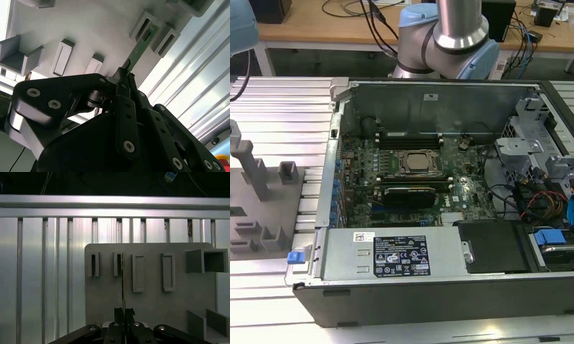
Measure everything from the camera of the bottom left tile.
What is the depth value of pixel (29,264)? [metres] 0.226 metres.
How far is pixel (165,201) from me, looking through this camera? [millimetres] I'd say 237 millimetres.
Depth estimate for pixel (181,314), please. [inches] I'd estimate 8.8 inches.
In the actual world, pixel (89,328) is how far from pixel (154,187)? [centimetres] Roughly 121.0 centimetres.
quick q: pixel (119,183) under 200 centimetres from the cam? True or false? True
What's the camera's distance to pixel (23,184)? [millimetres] Estimated at 1068 millimetres.
